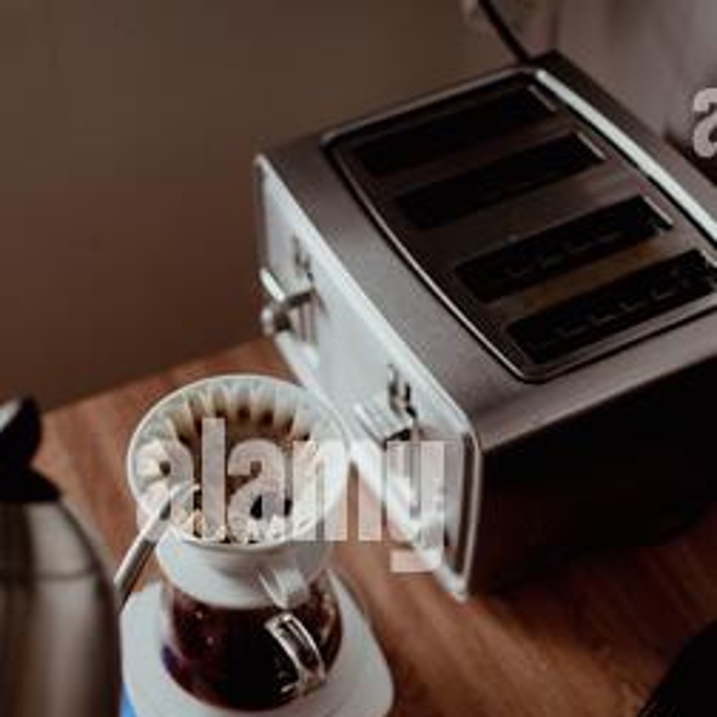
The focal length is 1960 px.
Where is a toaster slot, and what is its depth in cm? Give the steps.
Location: (561, 248)
Edge pixels: (465, 283), (661, 214)
Span in pixels = √((661 - 465)² + (283 - 214)²) = 208 px
Physical span ≈ 11.8 cm
Distance from the camera = focal length × physical span / span in pixels = 1960 × 11.8 / 208 = 111.2 cm
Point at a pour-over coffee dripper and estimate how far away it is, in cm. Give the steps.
Location: (251, 539)
Edge pixels: (234, 376), (254, 709)
Span in pixels = √((254 - 234)² + (709 - 376)²) = 334 px
Physical span ≈ 17.9 cm
Distance from the camera = focal length × physical span / span in pixels = 1960 × 17.9 / 334 = 105.0 cm
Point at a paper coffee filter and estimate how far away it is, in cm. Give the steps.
Location: (246, 419)
Edge pixels: (137, 433), (345, 468)
Span in pixels = √((345 - 137)² + (468 - 433)²) = 211 px
Physical span ≈ 11.3 cm
Distance from the camera = focal length × physical span / span in pixels = 1960 × 11.3 / 211 = 105.0 cm
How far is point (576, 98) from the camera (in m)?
1.173
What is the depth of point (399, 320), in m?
1.073
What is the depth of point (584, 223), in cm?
112.0
